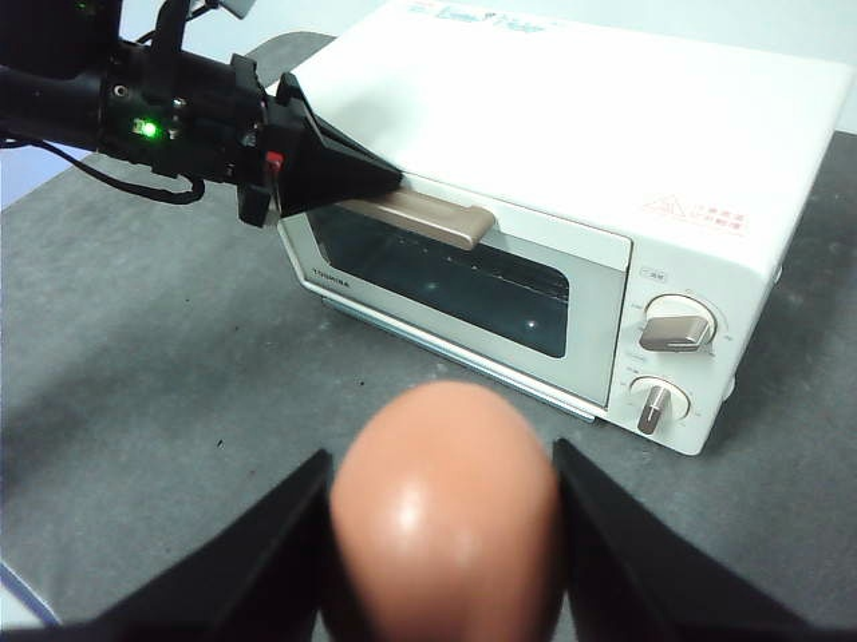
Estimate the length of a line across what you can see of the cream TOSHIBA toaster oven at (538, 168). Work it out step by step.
Physical span ≈ 27.1 cm
Endpoints: (466, 364), (592, 26)
Span in the image = sqrt((592 - 466)^2 + (364 - 26)^2) = 361 px
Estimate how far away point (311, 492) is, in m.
0.099
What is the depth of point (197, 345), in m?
0.555
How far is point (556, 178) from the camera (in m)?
0.338
